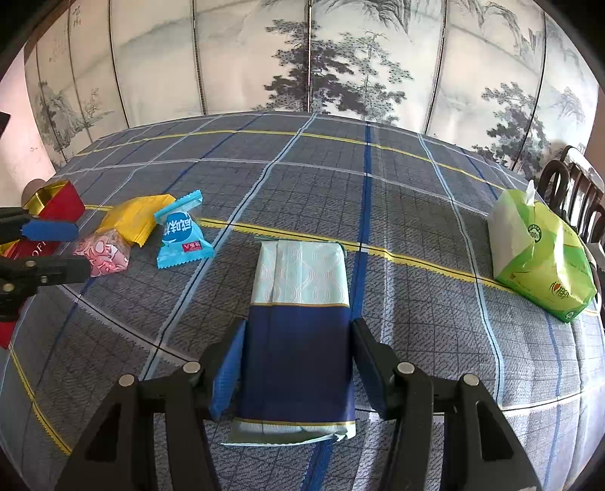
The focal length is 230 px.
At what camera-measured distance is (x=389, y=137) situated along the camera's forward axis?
0.327 meters

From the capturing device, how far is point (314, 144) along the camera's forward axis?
285 millimetres

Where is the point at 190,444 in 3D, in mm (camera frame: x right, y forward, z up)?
(-28, 41, -47)

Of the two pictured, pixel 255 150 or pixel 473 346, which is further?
pixel 255 150

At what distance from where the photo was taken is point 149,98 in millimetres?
750

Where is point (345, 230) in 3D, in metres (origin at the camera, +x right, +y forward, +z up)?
(0.036, 0.175, 0.023)

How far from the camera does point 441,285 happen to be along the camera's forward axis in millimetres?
143

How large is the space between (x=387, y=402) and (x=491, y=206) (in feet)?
0.961

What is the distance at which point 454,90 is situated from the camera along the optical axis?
1.829 ft

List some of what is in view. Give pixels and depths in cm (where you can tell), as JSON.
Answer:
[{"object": "checked grey-blue tablecloth", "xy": [302, 181], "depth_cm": 22.1}, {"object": "painted folding screen", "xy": [340, 56]}, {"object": "green tissue pack", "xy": [540, 257]}]

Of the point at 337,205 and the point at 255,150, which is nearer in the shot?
the point at 337,205

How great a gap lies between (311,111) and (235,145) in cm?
64.2

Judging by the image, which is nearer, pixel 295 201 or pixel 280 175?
pixel 295 201

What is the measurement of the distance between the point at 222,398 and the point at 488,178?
0.445 metres

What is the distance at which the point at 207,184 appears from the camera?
220mm

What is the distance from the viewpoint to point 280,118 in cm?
37.0

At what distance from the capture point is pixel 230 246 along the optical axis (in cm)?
16.5

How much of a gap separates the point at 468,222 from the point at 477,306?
10.6 cm
